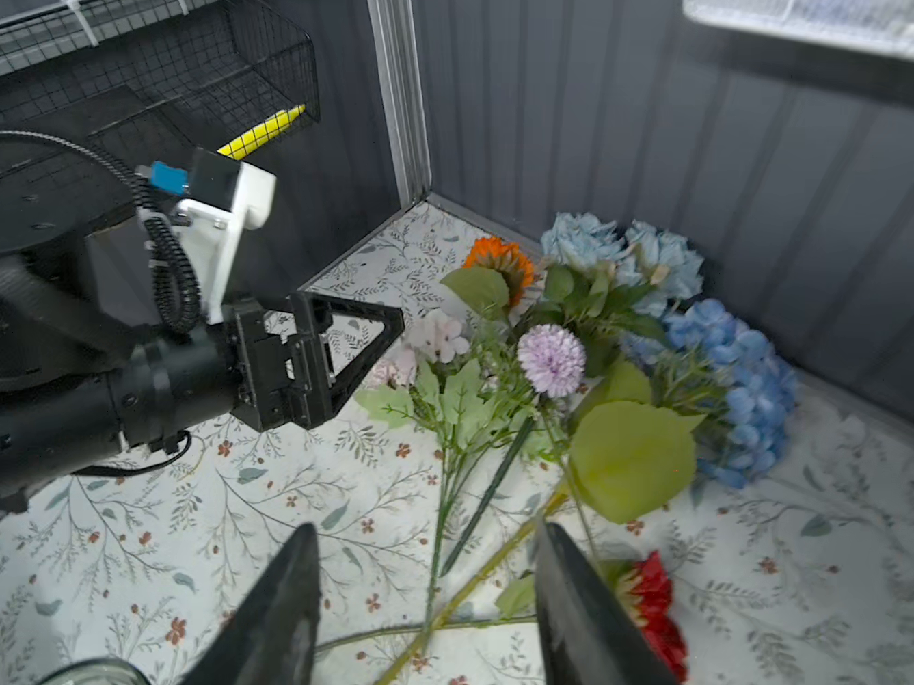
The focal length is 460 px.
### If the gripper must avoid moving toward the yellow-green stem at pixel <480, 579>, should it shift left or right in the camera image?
left

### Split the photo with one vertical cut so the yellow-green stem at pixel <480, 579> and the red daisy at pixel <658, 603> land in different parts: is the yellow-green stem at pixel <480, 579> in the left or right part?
left

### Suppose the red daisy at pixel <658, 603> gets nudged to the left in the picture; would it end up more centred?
yes

